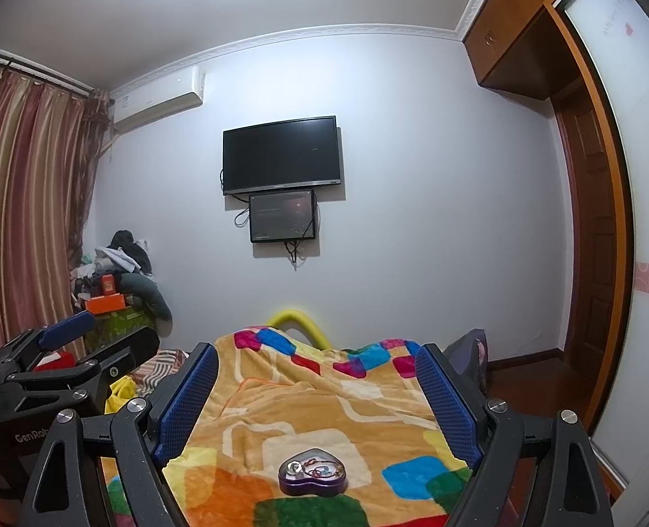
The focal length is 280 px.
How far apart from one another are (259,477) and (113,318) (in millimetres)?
1557

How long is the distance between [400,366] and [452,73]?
1911 mm

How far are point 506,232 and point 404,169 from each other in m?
0.791

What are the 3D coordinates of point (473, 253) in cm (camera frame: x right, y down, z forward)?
(93.9, -6.9, 158.9)

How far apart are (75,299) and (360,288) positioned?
6.315 feet

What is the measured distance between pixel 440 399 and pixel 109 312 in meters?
1.837

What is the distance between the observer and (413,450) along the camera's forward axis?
1.275 feet

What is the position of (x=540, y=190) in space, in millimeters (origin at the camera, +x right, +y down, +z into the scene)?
(1531, -528, 1507)

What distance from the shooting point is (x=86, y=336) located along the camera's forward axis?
4.417 ft

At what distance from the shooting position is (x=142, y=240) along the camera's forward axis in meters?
1.749

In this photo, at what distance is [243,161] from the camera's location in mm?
1580

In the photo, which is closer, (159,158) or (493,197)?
(493,197)

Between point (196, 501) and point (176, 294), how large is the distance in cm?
174.9

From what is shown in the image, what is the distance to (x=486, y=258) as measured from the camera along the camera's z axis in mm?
1585

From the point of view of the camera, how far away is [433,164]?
1.566 m

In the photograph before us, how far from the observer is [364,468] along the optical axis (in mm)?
366

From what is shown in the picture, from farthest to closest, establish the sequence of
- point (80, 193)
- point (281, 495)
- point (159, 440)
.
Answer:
point (80, 193) → point (281, 495) → point (159, 440)

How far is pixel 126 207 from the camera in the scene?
5.729 ft

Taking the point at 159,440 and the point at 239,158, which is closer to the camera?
the point at 159,440

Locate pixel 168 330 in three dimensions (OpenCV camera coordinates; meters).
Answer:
(-1.144, 0.483, 1.793)

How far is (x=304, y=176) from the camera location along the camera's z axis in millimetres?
1562

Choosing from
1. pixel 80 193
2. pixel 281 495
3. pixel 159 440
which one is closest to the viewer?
pixel 159 440
